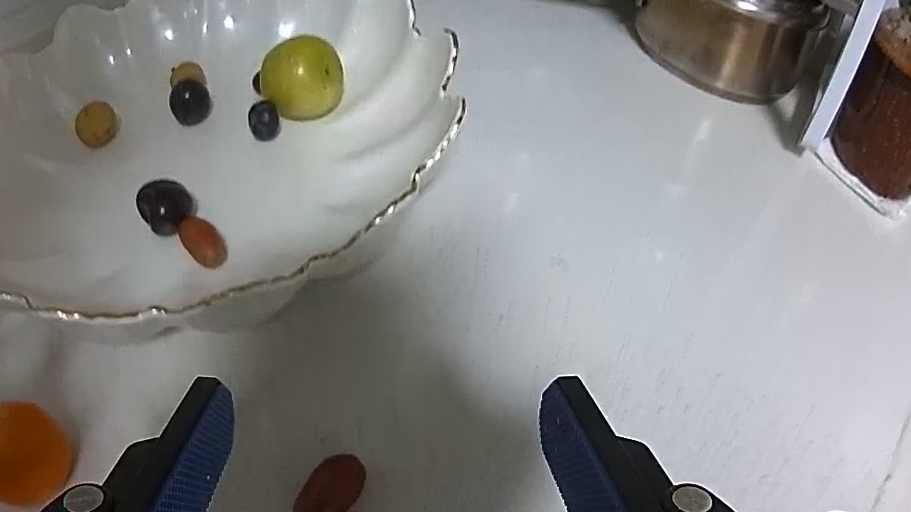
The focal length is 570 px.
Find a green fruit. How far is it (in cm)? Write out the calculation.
Location: (303, 68)
Edge pixels: (301, 35), (301, 120)
Size in pixels = 120 - 35 = 85 px
Physical size ≈ 4.9 cm
Distance = focal length · physical size / size in pixels = 570 · 4.9 / 85 = 32.9 cm
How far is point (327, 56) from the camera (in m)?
0.307
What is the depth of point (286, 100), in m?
0.312
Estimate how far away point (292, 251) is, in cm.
26.0
